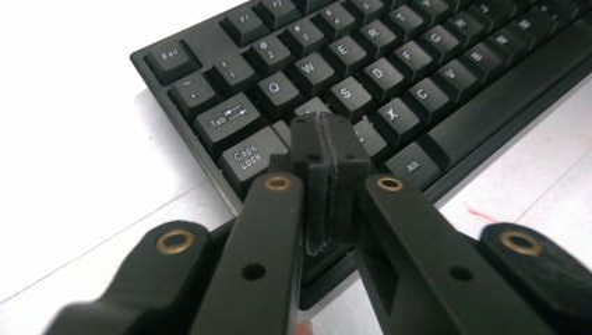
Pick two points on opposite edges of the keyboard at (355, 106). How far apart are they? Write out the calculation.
Actual size ≈ 17.0 cm
Endpoints: (162, 106), (548, 106)
Apparent size = 548 − 162 = 386 px
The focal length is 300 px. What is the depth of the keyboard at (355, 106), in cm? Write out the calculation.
Distance from the camera = focal length × actual size ÷ apparent size = 300 × 17.0 ÷ 386 = 13.2 cm
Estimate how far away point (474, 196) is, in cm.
13.2
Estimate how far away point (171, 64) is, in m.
0.126
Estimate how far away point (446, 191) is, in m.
0.117
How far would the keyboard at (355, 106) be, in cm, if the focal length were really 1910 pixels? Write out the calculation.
Distance from the camera = focal length × actual size ÷ apparent size = 1910 × 17.0 ÷ 386 = 84.1 cm
